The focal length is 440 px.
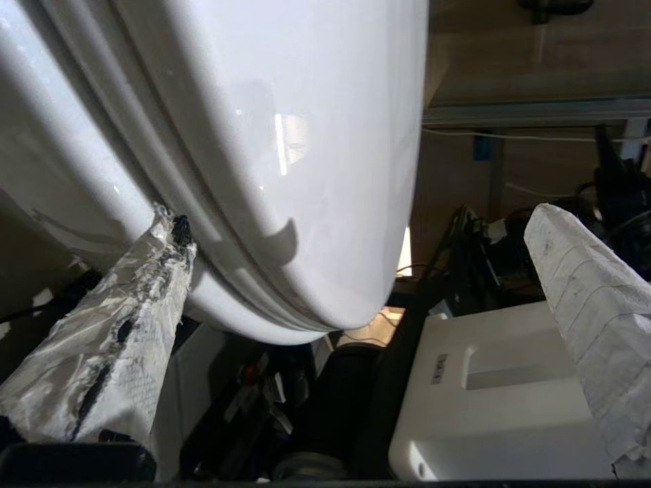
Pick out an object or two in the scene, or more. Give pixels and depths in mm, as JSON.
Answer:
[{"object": "toilet bowl", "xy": [22, 156], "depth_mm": 123}]

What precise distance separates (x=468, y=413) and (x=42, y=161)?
0.35m

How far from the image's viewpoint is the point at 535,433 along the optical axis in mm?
322

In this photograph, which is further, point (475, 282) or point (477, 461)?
point (475, 282)

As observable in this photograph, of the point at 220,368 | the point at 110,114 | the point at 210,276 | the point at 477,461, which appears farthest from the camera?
the point at 220,368

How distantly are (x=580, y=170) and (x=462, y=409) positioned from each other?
997 mm

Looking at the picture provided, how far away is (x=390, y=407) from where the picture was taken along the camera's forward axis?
41.0 centimetres

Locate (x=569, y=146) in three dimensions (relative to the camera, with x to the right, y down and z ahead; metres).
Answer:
(0.620, -0.249, 1.121)

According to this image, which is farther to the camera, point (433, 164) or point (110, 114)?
point (433, 164)

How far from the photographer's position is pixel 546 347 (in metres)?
0.39

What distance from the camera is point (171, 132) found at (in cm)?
12.3

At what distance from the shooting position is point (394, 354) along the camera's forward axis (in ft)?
1.54

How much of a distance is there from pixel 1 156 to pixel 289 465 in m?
0.41

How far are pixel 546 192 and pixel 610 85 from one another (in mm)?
286

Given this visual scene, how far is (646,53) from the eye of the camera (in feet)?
4.08

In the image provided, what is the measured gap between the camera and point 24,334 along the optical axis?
0.50 m

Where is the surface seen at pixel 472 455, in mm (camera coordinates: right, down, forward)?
(117, 169, 348)

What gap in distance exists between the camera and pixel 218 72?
11.4cm
